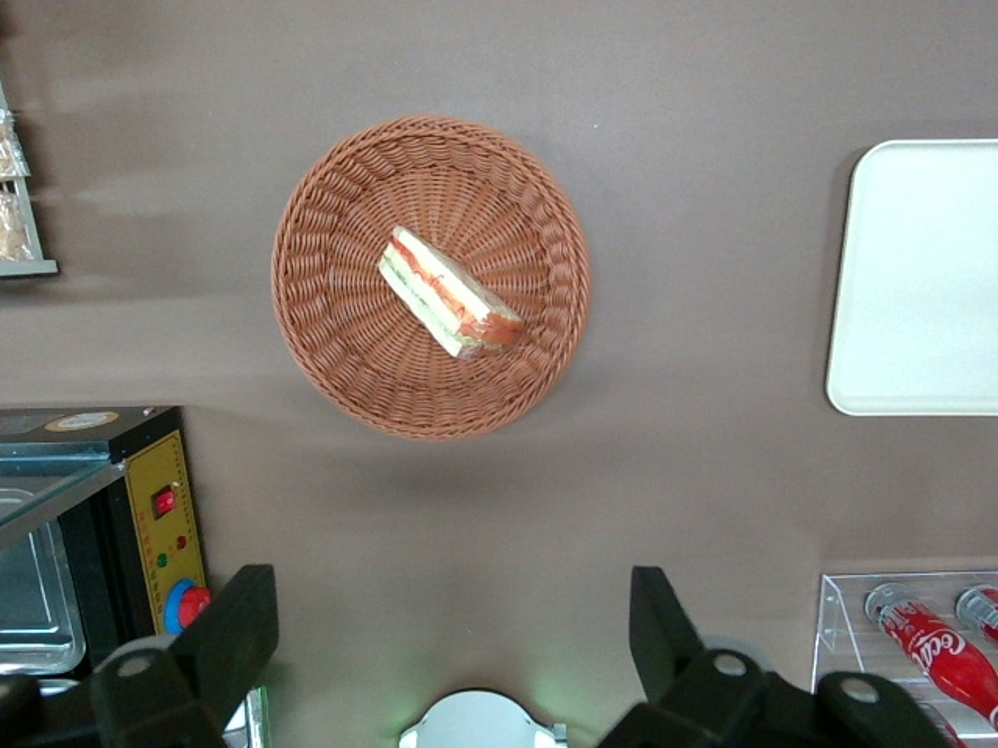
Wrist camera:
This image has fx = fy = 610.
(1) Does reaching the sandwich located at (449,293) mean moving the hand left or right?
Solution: left
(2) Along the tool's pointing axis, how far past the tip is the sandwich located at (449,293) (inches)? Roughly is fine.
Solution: 14 inches
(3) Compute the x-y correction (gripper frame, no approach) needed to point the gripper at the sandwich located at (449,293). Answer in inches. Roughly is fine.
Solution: 1 inch to the left; 3 inches up
